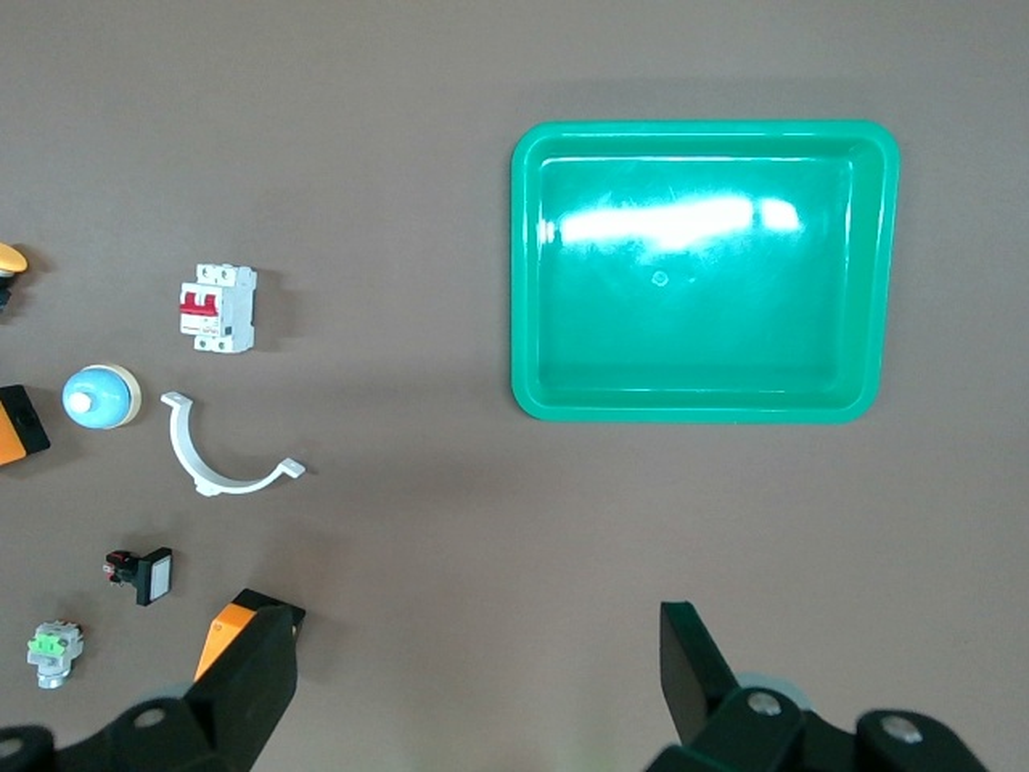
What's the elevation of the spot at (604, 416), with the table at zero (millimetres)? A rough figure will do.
25 millimeters
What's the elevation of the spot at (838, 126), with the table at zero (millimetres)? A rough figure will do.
25 millimeters
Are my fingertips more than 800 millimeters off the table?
No
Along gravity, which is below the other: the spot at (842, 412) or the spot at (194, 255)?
The spot at (194, 255)
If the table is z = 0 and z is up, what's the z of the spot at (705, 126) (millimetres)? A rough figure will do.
23 millimeters
